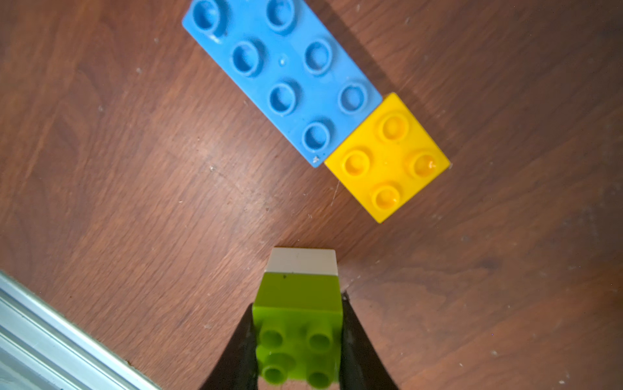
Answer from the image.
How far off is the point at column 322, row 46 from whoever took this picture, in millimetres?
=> 64
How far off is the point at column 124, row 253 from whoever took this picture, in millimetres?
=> 116
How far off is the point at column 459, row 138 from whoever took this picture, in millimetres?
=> 87
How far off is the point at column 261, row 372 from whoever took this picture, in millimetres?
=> 81
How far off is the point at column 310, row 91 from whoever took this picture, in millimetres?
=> 67
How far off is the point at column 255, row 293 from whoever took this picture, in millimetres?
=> 116
